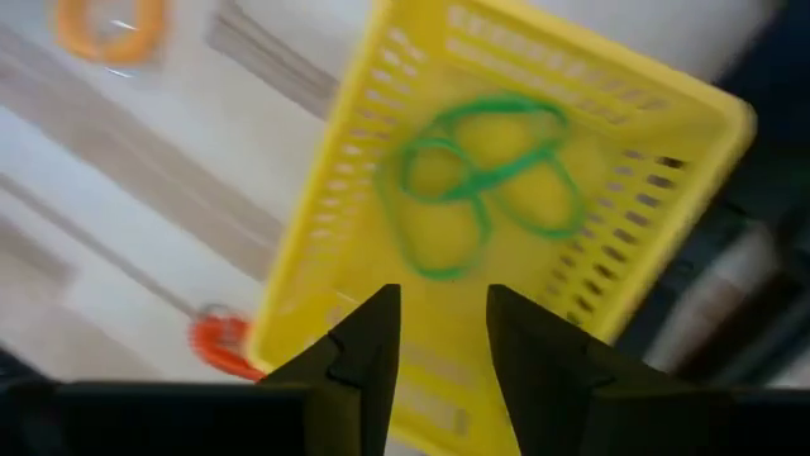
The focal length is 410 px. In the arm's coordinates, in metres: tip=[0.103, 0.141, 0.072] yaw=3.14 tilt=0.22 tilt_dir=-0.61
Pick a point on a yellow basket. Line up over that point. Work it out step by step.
Yellow basket: pixel (662, 128)
Spot straight below the gripper: (462, 226)
Gap right in the image ~ 0.069 m
Gap up in the image ~ 0.044 m
Image right, in the arm's axes = (cos(yaw), sin(yaw)) = (cos(3.14), sin(3.14)) = (-1.000, 0.002)
Image up, in the arm's axes = (-sin(yaw), cos(yaw)) = (-0.002, -1.000)
Move = gap right * image right + gap up * image up = 0.069 * (-1.000, 0.002) + 0.044 * (-0.002, -1.000) = (-0.069, -0.044) m
Target = tip + move = (0.103, 0.141) + (-0.069, -0.044) = (0.034, 0.097) m
Length of the move = sqrt((-0.069)**2 + (-0.044)**2) = 0.082 m
Already lined up (within 0.02 m)? 0.082 >= 0.02, so no
